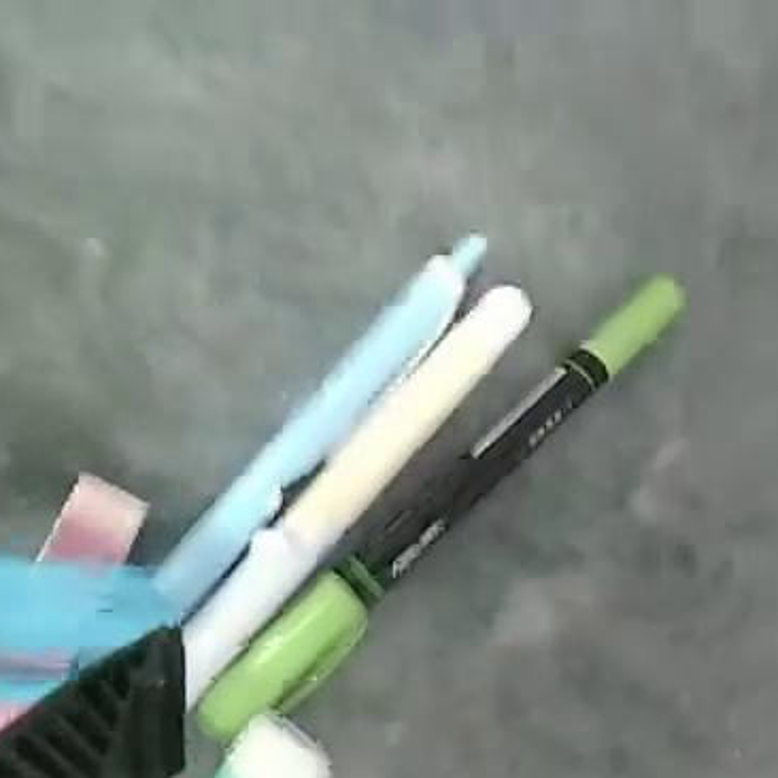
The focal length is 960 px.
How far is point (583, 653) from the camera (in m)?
0.218
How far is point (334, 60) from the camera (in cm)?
21.4
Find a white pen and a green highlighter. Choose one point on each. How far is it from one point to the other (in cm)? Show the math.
White pen: at (283, 553), depth: about 20.4 cm
Green highlighter: at (317, 632), depth: about 20.4 cm
Offset across the image: about 1.8 cm
Depth offset = 20.4 - 20.4 = 0.0 cm
Distance = sqrt(offset across the image^2 + depth offset^2) = sqrt(1.8^2 + 0.0^2) = 1.8 cm
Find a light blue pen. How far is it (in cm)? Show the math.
Pixel: (411, 324)
Edge pixels: (165, 596), (485, 241)
Apparent span = sqrt((485 - 165)^2 + (596 - 241)^2) = 478 px
Physical span: about 10.7 cm
Depth = focal length * physical span / apparent span = 960 * 10.7 / 478 = 21.5 cm
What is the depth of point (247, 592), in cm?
20.2
